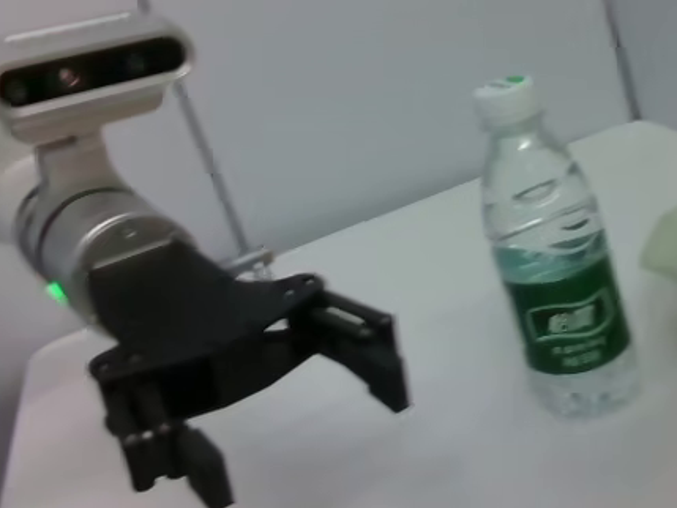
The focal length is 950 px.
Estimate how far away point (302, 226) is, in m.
0.888
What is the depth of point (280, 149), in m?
0.863
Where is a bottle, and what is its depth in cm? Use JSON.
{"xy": [545, 229], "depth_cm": 46.6}
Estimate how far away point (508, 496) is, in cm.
45.3
